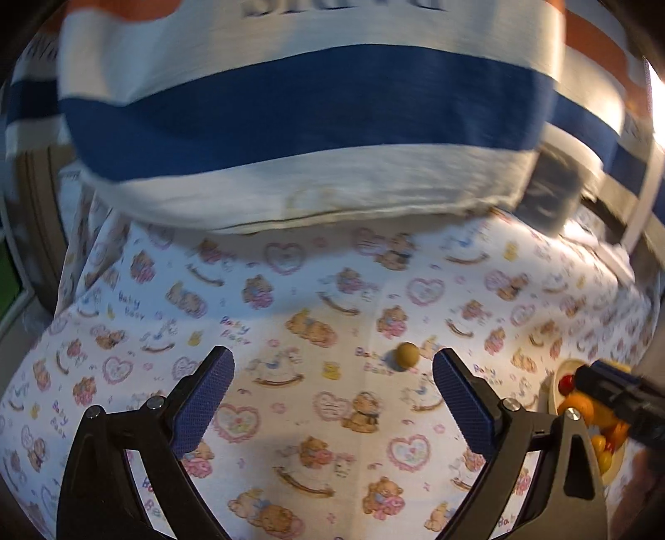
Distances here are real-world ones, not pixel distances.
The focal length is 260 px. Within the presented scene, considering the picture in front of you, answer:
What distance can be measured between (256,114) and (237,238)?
4.57 inches

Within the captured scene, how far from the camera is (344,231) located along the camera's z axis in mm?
202

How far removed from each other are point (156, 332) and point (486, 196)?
31.5cm

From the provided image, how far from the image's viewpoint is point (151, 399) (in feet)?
0.21

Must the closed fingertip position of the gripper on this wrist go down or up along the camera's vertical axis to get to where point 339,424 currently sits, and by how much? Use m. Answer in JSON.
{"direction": "down", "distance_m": 0.075}

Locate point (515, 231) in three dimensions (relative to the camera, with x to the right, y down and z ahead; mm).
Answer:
(162, -41, 180)

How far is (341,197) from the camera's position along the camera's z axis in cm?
14.0

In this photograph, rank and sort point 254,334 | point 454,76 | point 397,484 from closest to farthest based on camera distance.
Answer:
point 454,76 → point 397,484 → point 254,334

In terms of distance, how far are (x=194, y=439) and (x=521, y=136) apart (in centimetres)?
23.1

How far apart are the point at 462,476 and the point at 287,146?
261 mm

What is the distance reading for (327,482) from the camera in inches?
5.08

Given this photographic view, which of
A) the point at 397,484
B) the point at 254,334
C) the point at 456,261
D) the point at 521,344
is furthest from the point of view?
the point at 521,344

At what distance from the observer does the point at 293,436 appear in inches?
6.08

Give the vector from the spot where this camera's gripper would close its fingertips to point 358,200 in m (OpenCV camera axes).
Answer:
(0.015, -0.079, 0.010)

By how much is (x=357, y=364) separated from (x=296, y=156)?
173mm

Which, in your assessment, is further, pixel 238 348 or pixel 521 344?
pixel 521 344

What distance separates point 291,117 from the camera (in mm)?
120

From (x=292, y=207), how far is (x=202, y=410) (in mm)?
113

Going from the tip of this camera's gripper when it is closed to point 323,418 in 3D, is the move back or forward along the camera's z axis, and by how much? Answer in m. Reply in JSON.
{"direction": "forward", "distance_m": 0.040}

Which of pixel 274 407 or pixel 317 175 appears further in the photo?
pixel 274 407

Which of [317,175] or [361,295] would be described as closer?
[317,175]

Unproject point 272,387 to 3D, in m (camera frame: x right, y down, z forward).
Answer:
(-0.046, 0.087, 0.184)

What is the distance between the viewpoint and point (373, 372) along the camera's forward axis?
211 millimetres

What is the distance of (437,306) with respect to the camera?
0.23m

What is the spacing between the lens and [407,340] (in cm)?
23.9

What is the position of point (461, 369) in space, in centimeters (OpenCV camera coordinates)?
(5.2, 3.7, 8.8)

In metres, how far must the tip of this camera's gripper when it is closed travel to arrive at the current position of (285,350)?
0.10
